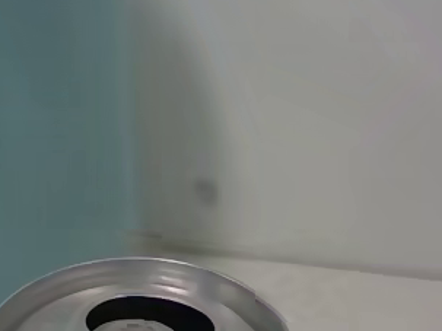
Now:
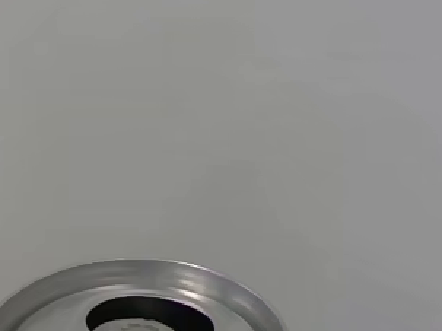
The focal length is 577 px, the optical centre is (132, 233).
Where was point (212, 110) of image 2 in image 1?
out of view
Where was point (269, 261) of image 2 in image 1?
out of view
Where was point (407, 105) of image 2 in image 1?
out of view
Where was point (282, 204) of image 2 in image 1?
out of view
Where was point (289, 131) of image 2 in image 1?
out of view
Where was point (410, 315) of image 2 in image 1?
out of view
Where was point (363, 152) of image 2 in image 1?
out of view
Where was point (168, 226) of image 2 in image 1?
out of view
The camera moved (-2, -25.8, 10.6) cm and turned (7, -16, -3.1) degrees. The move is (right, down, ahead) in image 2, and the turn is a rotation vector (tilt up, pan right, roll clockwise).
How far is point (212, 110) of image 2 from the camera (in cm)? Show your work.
In image 1: out of view, so can't triangulate
Estimated depth ≈ 20.5 cm
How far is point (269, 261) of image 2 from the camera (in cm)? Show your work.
In image 1: out of view, so can't triangulate
Estimated depth ≈ 21.3 cm
